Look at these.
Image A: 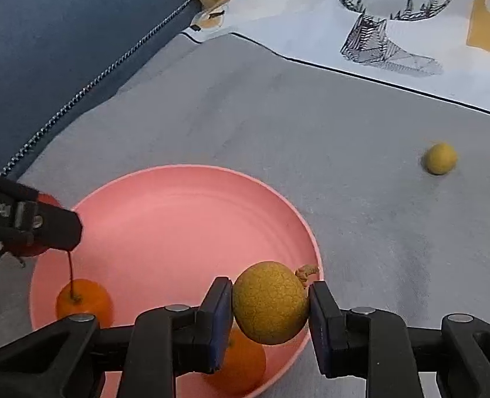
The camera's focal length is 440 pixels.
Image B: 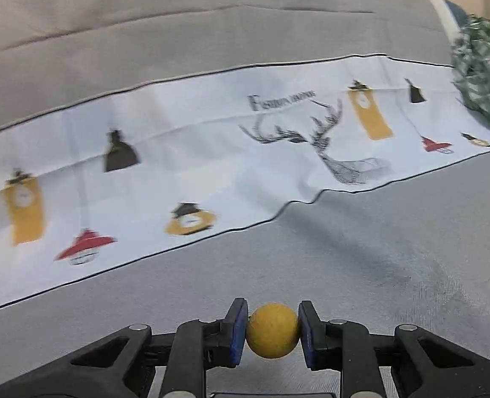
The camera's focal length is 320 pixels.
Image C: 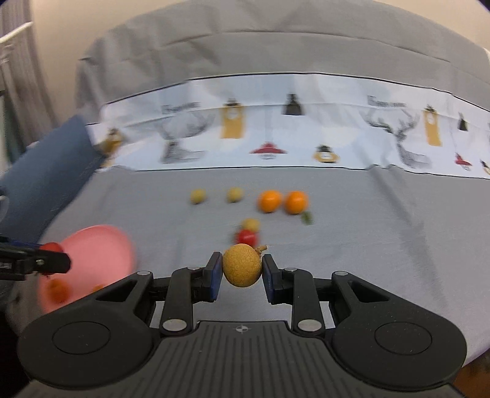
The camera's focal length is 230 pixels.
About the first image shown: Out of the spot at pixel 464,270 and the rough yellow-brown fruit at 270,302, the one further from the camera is the spot at pixel 464,270.
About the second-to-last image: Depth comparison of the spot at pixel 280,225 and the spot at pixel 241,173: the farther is the spot at pixel 241,173.
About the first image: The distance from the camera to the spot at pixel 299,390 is 10 inches.
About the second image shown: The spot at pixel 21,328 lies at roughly 9 inches from the camera.
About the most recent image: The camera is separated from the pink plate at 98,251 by 13 inches.
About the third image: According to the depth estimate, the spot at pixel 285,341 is 2 inches from the camera.
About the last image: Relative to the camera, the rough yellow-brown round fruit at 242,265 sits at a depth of 5 inches.
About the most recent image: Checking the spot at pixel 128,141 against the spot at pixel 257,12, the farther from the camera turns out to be the spot at pixel 128,141.
